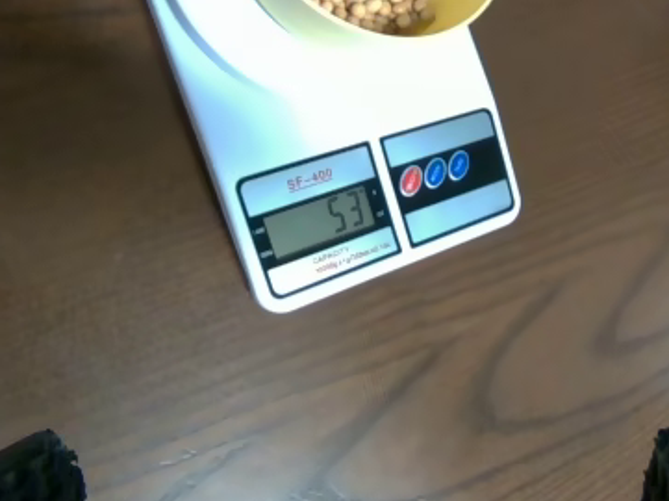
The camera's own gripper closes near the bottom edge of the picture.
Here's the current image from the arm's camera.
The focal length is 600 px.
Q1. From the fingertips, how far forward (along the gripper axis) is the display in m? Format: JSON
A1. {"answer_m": 0.184}

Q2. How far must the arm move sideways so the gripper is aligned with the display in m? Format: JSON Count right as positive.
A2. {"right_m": -0.022}

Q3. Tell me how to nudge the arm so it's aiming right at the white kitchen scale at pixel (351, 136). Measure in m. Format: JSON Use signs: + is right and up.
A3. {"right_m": -0.007, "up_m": 0.001}

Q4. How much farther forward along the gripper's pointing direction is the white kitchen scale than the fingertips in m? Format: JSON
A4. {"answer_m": 0.209}

